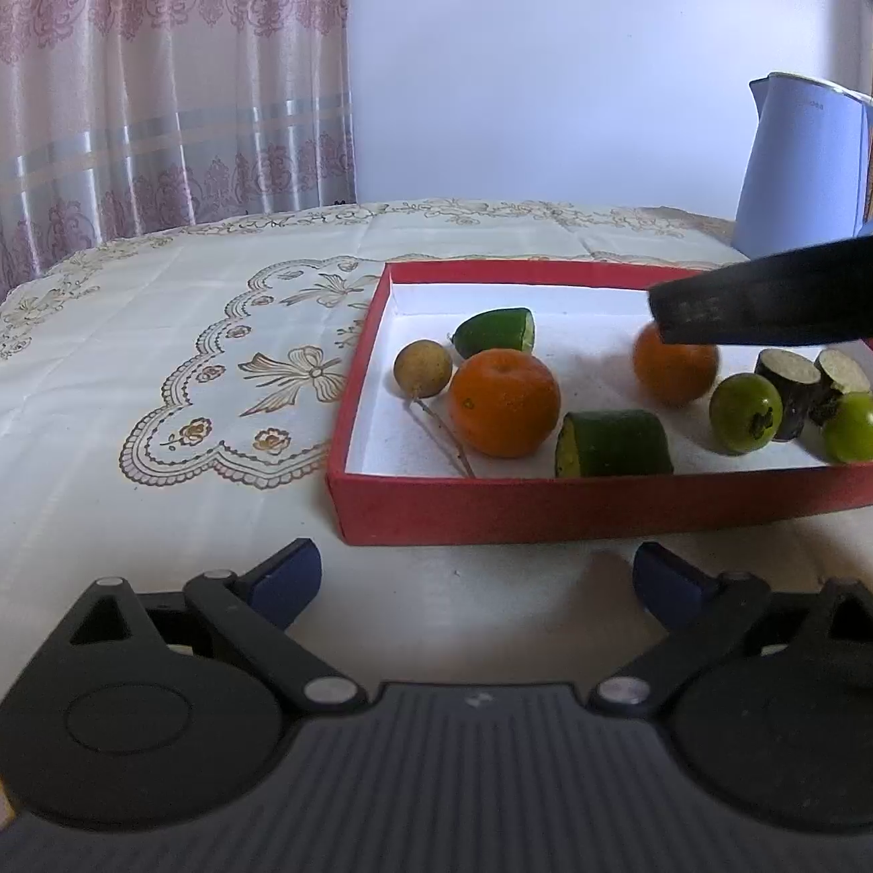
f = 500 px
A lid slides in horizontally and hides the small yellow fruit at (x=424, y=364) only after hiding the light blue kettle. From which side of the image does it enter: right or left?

right

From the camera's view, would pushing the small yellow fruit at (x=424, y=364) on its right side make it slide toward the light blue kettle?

no

